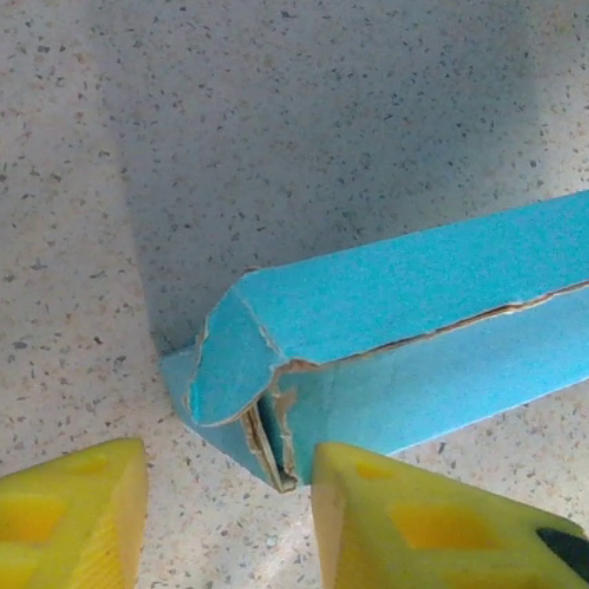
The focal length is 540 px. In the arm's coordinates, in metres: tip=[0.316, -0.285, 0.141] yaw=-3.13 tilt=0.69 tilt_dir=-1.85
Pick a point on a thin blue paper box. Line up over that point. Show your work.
Thin blue paper box: pixel (428, 327)
Spot straight below the gripper: (156, 414)
Error right in the picture ≈ 0.040 m
Error up in the picture ≈ 0.026 m
Picture right, in the arm's axes = (cos(yaw), sin(yaw)) = (cos(-3.13), sin(-3.13)) = (-1.000, -0.012)
Picture up, in the arm's axes = (-sin(yaw), cos(yaw)) = (0.012, -1.000)
Move = error right · picture right + error up · picture up = 0.040 · (-1.000, -0.012) + 0.026 · (0.012, -1.000) = (-0.040, -0.026) m
Goal = tip + move = (0.316, -0.285) + (-0.040, -0.026) = (0.276, -0.311) m
Distance to move = √((-0.040)² + (-0.026)²) = 0.048 m
Already lined up (within 0.02 m)? 0.048 ≥ 0.02, so no
